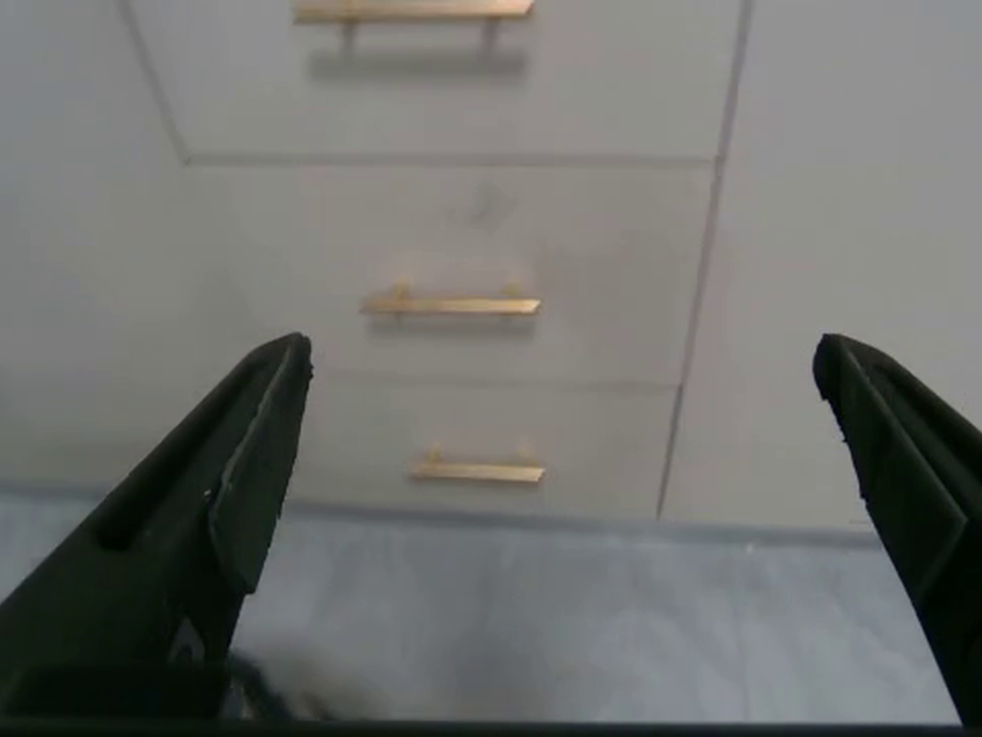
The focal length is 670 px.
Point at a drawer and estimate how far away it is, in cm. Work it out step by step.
Pixel: (588, 80)
Opposite edges: (158, 78), (727, 78)
Size in the image = 727 - 158 = 569 px
Real size ≈ 39.8 cm
Distance = focal length · real size / size in the image = 670 · 39.8 / 569 = 46.9 cm
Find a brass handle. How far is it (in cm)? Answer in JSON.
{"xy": [395, 304], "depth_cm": 59.2}
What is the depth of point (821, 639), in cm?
77.5
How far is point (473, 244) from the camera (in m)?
0.549
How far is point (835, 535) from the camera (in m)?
0.863
